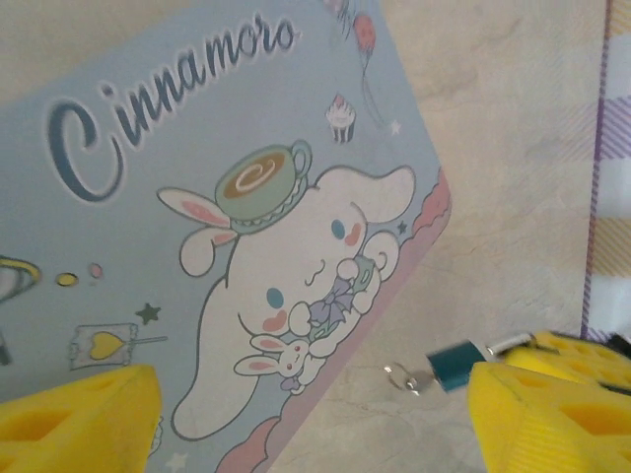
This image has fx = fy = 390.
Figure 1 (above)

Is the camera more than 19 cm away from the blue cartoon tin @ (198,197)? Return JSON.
{"value": false}

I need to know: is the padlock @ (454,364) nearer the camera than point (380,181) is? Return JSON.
{"value": false}

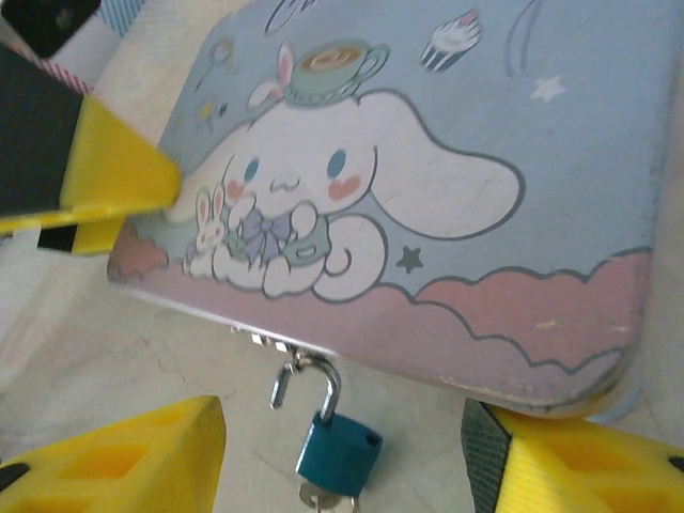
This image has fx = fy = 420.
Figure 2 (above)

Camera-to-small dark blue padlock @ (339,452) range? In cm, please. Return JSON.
{"value_cm": 13.6}

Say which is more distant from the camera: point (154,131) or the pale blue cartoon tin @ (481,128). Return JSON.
{"value": "point (154,131)"}

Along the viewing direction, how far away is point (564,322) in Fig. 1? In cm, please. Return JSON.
{"value_cm": 51.0}

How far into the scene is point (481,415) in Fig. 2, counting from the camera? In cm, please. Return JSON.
{"value_cm": 8.1}

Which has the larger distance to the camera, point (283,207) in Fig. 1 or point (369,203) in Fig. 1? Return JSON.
{"value": "point (369,203) in Fig. 1"}

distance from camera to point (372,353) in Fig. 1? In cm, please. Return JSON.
{"value_cm": 27.4}

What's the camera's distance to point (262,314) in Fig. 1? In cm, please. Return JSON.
{"value_cm": 12.6}

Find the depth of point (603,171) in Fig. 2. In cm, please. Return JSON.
{"value_cm": 6.9}

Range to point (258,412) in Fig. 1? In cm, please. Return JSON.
{"value_cm": 12.8}

